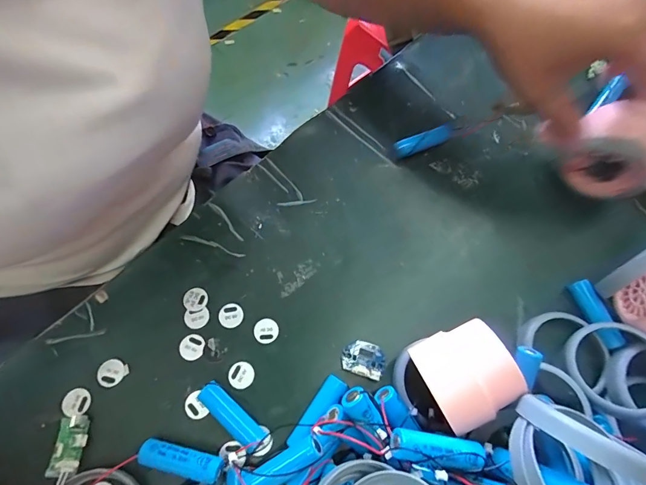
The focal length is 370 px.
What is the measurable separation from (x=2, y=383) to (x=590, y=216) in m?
0.43

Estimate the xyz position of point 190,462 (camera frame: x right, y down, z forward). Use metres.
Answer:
(-0.076, 0.125, 0.209)

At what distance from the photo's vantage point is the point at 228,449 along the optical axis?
22.8cm

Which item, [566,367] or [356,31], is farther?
[356,31]

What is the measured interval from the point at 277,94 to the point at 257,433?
1.29 metres

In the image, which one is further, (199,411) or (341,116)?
(341,116)

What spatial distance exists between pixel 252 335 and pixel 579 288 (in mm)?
238

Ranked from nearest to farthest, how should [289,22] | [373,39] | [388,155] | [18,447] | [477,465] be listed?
[477,465] → [18,447] → [388,155] → [373,39] → [289,22]

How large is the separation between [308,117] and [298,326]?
44.42 inches

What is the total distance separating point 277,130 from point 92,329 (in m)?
1.14

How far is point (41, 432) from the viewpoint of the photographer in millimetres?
223

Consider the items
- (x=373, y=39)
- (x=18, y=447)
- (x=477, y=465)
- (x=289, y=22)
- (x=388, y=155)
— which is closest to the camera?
(x=477, y=465)

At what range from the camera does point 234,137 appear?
405mm

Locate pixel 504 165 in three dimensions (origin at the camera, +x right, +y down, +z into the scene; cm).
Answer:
(16.0, -6.8, 32.4)

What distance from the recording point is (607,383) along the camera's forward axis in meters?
0.24

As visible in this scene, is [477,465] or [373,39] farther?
[373,39]

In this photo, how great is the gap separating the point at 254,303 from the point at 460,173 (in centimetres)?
19.9

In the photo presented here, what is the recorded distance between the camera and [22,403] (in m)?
0.23

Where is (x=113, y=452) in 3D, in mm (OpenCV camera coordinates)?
(-126, 126, 220)

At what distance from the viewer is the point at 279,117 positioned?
128.4 centimetres

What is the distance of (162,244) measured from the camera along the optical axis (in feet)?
0.90

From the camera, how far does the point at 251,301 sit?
262 millimetres

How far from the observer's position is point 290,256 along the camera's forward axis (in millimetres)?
275
